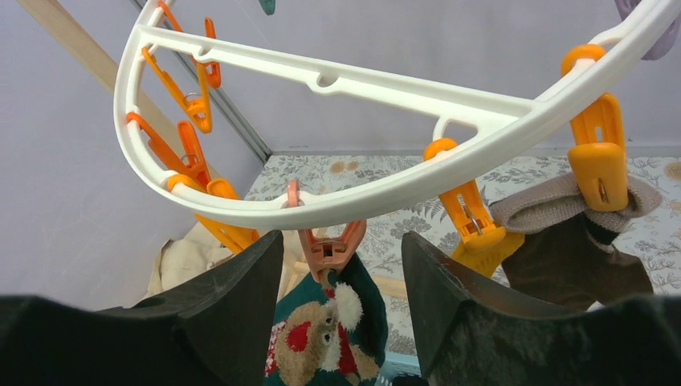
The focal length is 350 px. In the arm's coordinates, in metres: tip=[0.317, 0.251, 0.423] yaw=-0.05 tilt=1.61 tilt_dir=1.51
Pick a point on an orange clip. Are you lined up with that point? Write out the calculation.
Orange clip: pixel (326, 249)
Going straight down, the gripper lands at: (341, 239)
Gap right in the image ~ -0.012 m
Gap up in the image ~ 0.004 m
Image right, in the arm's axes = (cos(yaw), sin(yaw)) = (cos(-0.05), sin(-0.05)) = (0.999, -0.050)
Image up, in the arm's axes = (-sin(yaw), cos(yaw)) = (0.050, 0.999)
Move = gap right * image right + gap up * image up = -0.012 * (0.999, -0.050) + 0.004 * (0.050, 0.999) = (-0.012, 0.005) m
Goal = tip + move = (0.317, 0.251) + (-0.012, 0.005) = (0.305, 0.256) m
Length of the move = sqrt((-0.012)**2 + 0.005**2) = 0.013 m
Lined up (within 0.02 m)? 0.013 < 0.02, so yes
